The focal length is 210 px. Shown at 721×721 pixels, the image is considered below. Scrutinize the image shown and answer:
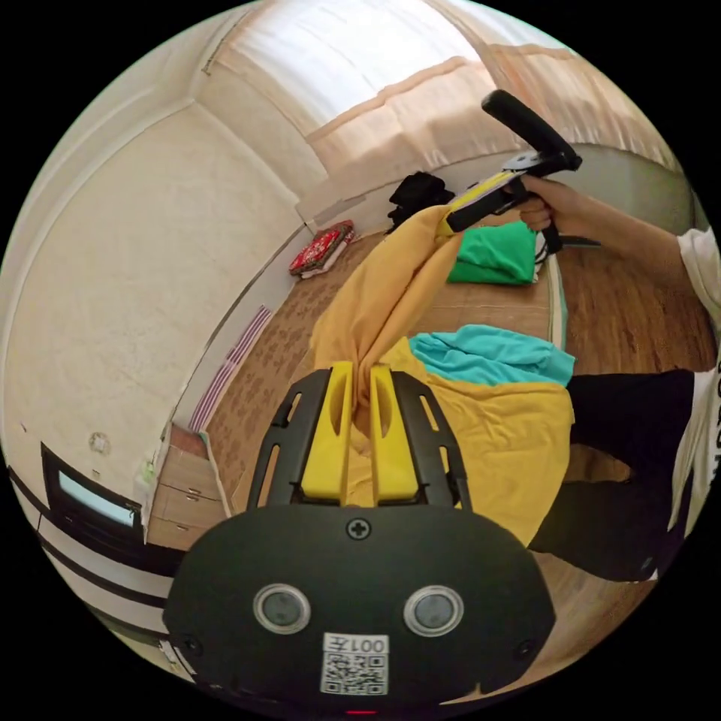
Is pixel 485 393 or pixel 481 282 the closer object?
pixel 485 393

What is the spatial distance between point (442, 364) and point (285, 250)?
1854 millimetres

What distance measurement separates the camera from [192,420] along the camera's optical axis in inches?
54.86

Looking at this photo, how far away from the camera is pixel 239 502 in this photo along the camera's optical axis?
0.761 metres

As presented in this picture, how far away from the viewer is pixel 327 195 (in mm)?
1414

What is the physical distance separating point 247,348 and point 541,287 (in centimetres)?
192.2

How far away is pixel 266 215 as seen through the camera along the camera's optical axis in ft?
4.962

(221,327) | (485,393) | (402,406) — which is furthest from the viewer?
(221,327)

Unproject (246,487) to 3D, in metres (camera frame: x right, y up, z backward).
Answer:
(-0.543, -0.553, -0.783)

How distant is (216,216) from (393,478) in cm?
213.1

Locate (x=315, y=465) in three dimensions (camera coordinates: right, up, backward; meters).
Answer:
(-0.018, -0.035, -0.068)

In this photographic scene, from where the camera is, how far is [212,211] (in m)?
1.185

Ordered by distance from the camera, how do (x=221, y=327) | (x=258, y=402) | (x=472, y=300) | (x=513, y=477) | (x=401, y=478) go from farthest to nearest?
(x=221, y=327) → (x=258, y=402) → (x=472, y=300) → (x=513, y=477) → (x=401, y=478)

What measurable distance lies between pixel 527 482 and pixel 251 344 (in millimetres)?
1901

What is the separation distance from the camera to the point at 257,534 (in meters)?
0.042

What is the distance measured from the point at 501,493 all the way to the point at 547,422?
0.155m

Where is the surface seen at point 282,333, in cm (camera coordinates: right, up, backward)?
(-56.9, 22.2, -138.1)

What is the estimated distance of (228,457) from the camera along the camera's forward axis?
102.5cm

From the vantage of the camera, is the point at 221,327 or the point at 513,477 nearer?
the point at 513,477

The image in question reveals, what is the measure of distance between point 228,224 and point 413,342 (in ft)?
6.083

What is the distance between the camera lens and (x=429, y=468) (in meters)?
0.067

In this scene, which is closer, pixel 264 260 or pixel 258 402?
pixel 258 402

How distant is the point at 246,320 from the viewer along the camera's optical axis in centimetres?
161.4
